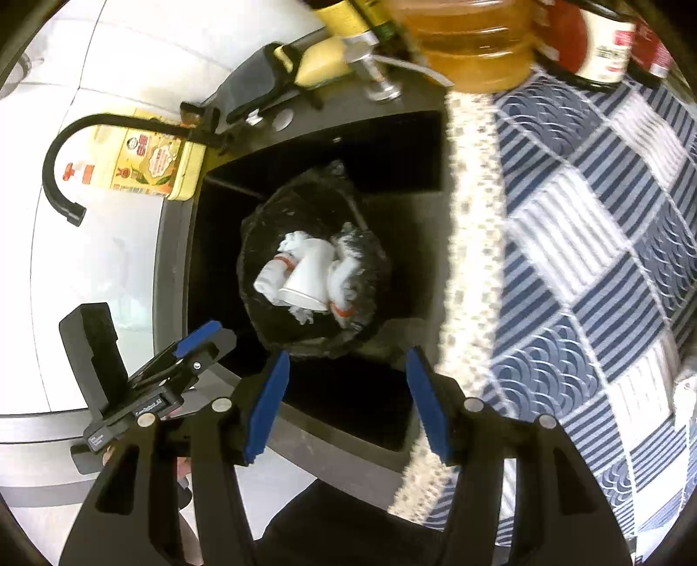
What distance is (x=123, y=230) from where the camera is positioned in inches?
13.86

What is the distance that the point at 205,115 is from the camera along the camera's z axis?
0.31 metres

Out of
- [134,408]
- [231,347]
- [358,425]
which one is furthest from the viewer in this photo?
[358,425]

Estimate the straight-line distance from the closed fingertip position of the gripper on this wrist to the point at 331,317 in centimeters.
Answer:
29.4

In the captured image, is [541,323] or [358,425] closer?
[541,323]

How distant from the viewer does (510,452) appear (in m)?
0.06

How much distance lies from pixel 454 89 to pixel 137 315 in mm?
592

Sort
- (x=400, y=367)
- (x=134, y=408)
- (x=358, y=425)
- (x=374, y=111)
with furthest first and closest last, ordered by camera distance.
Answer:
1. (x=400, y=367)
2. (x=358, y=425)
3. (x=374, y=111)
4. (x=134, y=408)

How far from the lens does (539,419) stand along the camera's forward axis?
62 millimetres

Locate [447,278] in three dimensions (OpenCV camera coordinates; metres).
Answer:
(0.073, -0.007, 0.182)

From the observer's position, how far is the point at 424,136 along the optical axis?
0.23 metres

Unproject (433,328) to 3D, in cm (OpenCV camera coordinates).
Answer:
(6.5, 2.9, 18.7)

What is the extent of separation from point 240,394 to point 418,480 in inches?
7.70

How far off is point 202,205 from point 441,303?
0.42 meters

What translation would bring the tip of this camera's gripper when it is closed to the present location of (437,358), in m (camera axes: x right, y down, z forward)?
(0.067, 0.014, 0.055)

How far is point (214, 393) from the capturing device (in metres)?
0.37

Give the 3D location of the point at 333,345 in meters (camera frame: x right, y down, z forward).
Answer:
(-0.013, 0.063, 0.296)

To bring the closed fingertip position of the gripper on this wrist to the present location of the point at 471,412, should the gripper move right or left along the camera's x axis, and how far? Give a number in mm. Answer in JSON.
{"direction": "right", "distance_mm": 39}

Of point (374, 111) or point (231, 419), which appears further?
point (374, 111)

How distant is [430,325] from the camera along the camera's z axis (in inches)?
7.41

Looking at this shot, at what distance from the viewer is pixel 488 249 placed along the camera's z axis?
0.17 metres

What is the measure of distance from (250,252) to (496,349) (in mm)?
373

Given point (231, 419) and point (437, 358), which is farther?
point (437, 358)

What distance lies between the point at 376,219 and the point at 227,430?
396 millimetres

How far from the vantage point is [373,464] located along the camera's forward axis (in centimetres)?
21.3

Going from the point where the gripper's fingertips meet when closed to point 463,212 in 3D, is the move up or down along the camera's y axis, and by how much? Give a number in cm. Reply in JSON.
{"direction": "up", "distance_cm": 9.2}

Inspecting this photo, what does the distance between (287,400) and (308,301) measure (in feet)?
0.48
